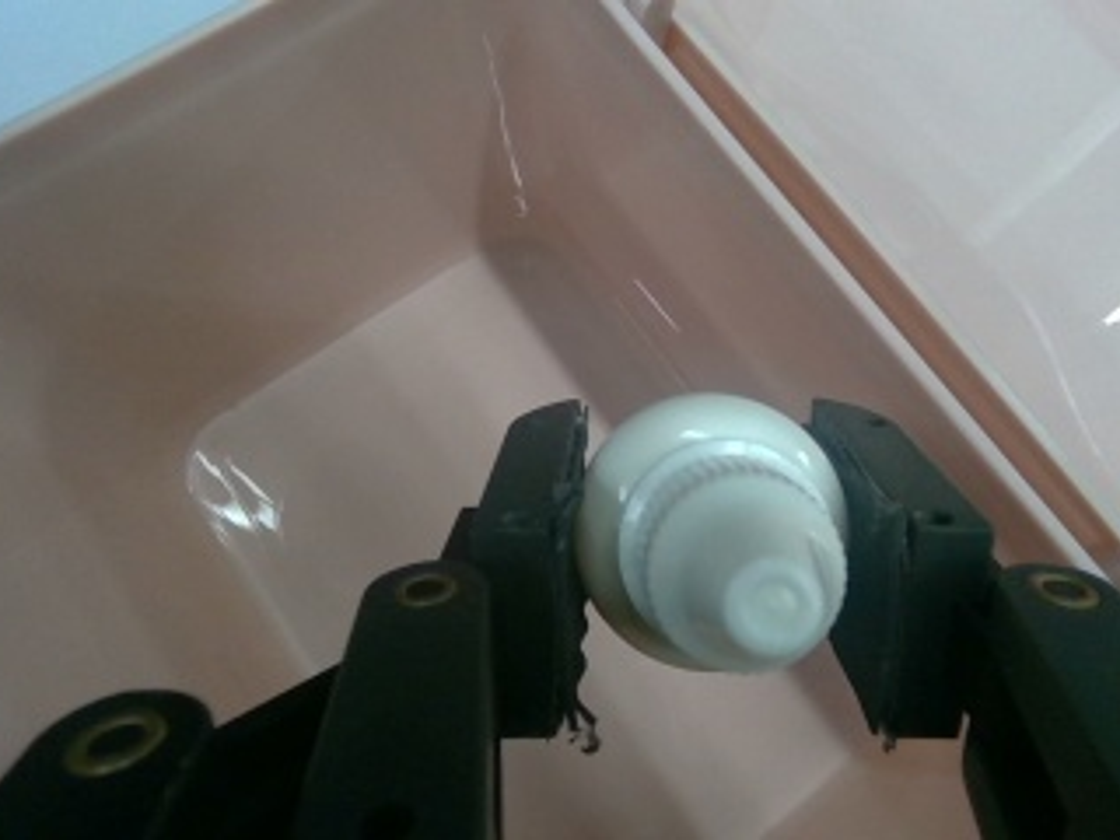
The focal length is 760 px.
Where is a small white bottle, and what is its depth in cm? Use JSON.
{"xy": [712, 502], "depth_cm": 7.7}
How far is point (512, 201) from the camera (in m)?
0.246
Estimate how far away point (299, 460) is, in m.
0.243
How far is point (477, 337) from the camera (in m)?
0.255
